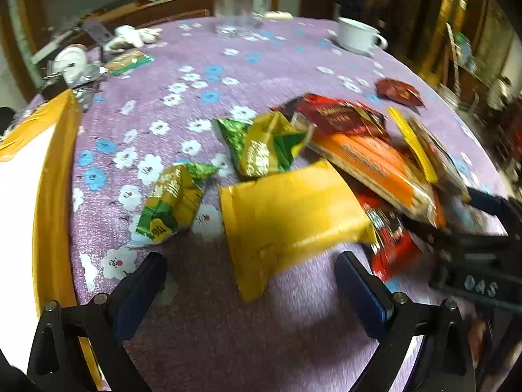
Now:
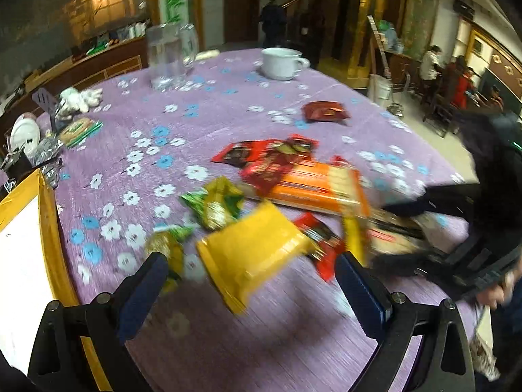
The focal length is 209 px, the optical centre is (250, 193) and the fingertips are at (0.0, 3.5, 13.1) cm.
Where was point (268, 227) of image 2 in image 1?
[322, 189]
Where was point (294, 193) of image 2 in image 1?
[363, 154]
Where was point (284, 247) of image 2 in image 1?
[335, 221]
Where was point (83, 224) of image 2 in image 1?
[96, 147]
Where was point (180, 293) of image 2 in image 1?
[178, 251]
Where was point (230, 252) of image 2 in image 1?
[263, 211]
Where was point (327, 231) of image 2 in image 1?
[392, 217]
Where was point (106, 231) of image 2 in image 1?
[120, 158]
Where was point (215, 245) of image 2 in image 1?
[244, 198]
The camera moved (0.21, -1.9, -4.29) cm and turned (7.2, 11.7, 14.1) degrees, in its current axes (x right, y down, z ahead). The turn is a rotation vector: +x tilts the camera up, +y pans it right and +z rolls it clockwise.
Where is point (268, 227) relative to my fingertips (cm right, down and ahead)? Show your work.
Same point in image 1: (322, 189)
Lens distortion: small
Corrected for the turn = (322, 189) rotated by (-7.2, -11.7, -14.1) degrees = (277, 203)
Parallax in y = 203 - 227 = -24 px
Pixels from centre = 203 - 193 = 10 px
Depth = (focal length * move down - pixels from centre * move ahead) / parallax = (209 * (-1.9) - 10 * (-4.29)) / (-24) = (-397.1 - (-42.9)) / (-24) = -354.2 / (-24) = 14.8 cm
Right of the camera = (x - centre x) * depth / focal length = (268 - 250) * 14.8 / 209 = 1.3 cm
Down from the camera = (y - centre y) * depth / focal length = (227 - 193) * 14.8 / 209 = 2.4 cm
From the fingertips = (right, down, depth) - fingertips = (1.3, 2.4, 14.8) - (0.0, 3.5, 13.1) = (1.3, -1.1, 1.7) cm
Would the fingertips close on that exact spot? no
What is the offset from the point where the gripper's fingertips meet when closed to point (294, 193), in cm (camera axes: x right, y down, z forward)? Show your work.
Same point in image 1: (363, 154)
Lens distortion: too large to triangulate
Estimated depth ~ 18.3 cm
Right of the camera = (x - centre x) * depth / focal length = (294 - 250) * 18.3 / 209 = 3.9 cm
Down from the camera = (y - centre y) * depth / focal length = (193 - 193) * 18.3 / 209 = 0.0 cm
From the fingertips = (right, down, depth) - fingertips = (3.9, 0.0, 18.3) - (0.0, 3.5, 13.1) = (3.9, -3.5, 5.2) cm
Would the fingertips close on that exact spot? no
